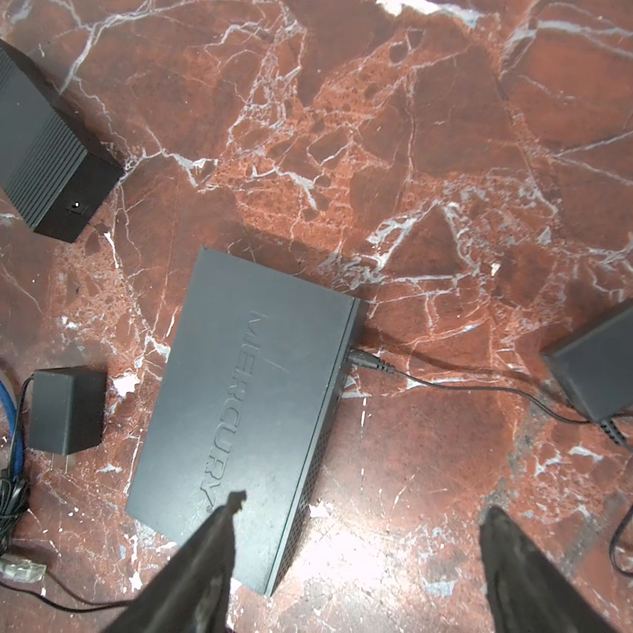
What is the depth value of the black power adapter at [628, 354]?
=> 15.7 cm
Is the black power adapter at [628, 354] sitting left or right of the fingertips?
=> right
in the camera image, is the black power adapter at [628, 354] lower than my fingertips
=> no
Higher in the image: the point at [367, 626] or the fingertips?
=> the fingertips
